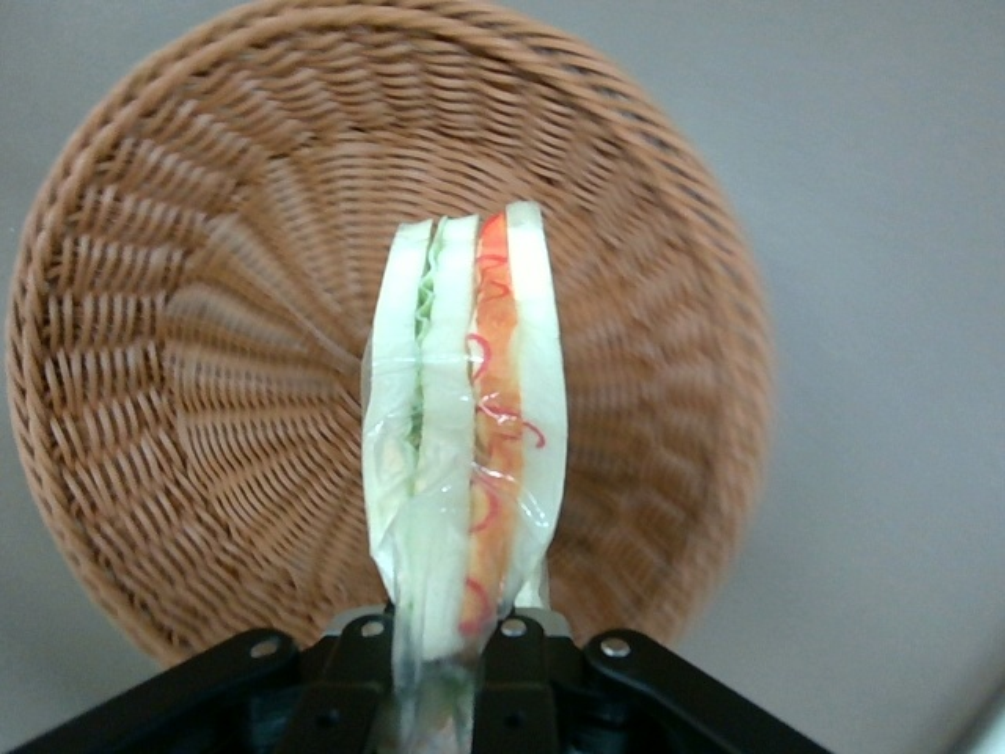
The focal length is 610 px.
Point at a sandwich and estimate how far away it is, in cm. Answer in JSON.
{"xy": [468, 456], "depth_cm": 13.9}
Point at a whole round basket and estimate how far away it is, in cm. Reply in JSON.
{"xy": [204, 395], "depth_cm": 27.7}
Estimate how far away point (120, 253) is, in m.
0.249
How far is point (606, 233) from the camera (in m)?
0.248
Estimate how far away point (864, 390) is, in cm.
26.9
